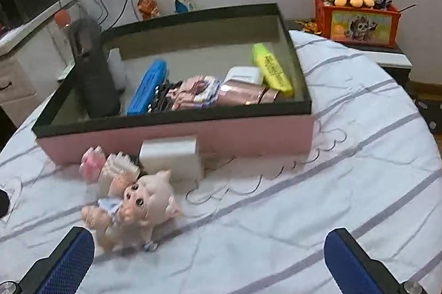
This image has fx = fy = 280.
Jaw opening for the white box near (173, 157)?
A) 3.4 centimetres
B) 8.1 centimetres
C) 12.5 centimetres
D) 5.2 centimetres
Answer: D
For this image, determine the depth of the doll near (137, 208).
A) 35.3 centimetres
B) 20.1 centimetres
Answer: B
